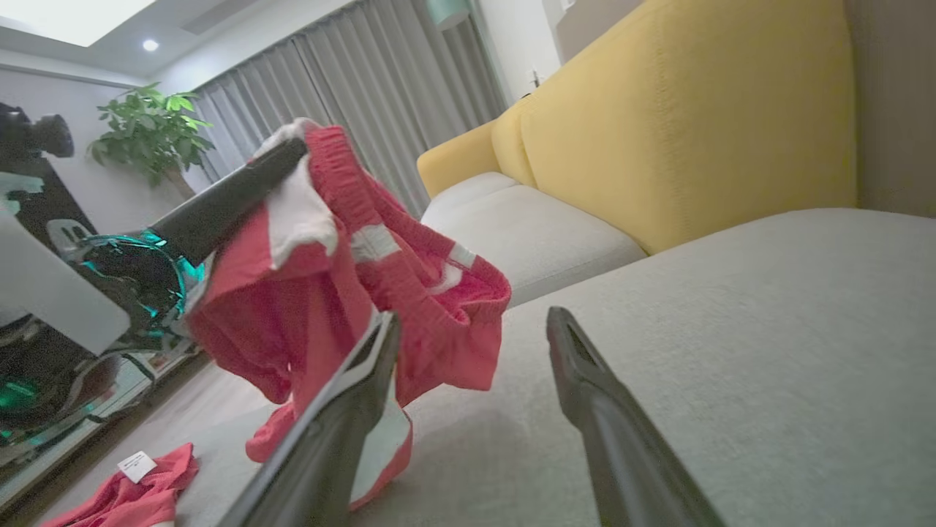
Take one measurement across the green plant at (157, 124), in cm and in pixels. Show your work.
Actual span ≈ 66.3 cm
Opposite edges: (143, 176), (165, 95)
Span in the image = √((165 − 143)² + (176 − 95)²) = 84 px
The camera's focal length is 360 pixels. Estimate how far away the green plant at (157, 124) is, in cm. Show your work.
Distance = focal length × actual span ÷ span in the image = 360 × 66.3 ÷ 84 = 284.1 cm
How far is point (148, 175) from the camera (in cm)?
284.5
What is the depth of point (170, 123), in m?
2.705
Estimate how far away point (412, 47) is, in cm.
317.9
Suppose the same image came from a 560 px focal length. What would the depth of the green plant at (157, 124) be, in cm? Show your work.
Distance = focal length × actual span ÷ span in the image = 560 × 66.3 ÷ 84 = 442.0 cm
